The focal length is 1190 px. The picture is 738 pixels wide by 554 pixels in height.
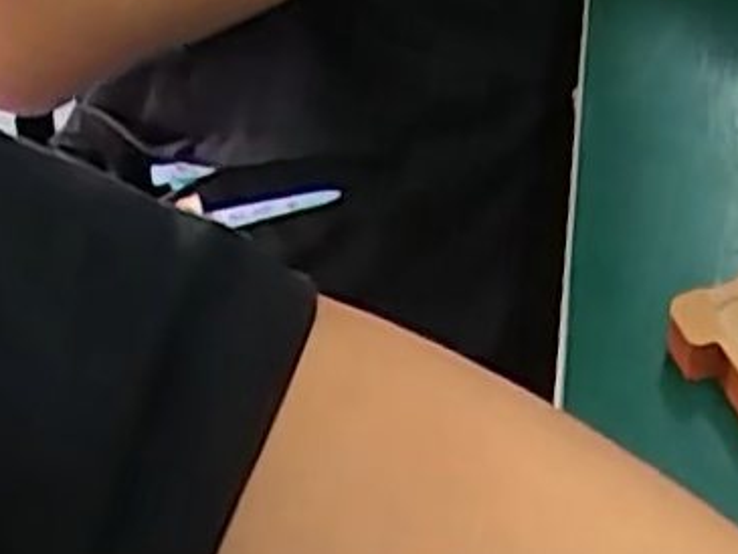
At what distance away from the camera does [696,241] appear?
1.089 feet

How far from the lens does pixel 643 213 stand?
347 millimetres

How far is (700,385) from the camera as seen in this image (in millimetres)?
296

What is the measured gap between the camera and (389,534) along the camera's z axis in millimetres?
215

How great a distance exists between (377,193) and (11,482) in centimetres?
35.5

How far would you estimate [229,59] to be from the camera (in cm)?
53.9

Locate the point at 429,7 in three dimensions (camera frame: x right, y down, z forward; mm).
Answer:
(28, -122, 542)

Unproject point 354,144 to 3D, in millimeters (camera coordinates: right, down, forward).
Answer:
(-5, -60, 550)

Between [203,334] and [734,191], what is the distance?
181mm

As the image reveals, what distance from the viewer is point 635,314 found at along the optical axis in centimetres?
33.1

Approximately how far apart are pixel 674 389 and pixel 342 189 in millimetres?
274

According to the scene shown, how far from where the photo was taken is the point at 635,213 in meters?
0.348

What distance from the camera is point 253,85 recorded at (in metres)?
0.538

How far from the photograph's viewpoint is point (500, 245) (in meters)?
0.584

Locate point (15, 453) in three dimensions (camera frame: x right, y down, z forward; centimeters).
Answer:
(-5.6, 2.9, 21.3)
